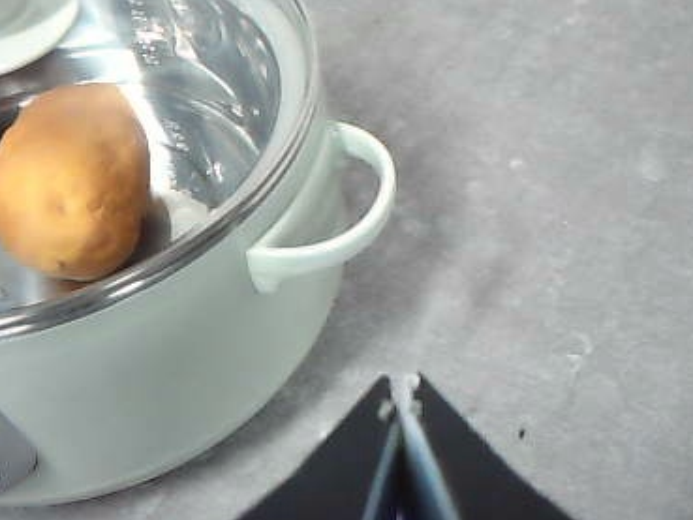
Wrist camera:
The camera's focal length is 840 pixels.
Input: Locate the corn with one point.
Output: No corn in view.
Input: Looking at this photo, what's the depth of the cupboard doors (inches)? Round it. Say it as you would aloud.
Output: Not in the image.
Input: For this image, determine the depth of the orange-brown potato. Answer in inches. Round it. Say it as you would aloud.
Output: Fourteen inches.
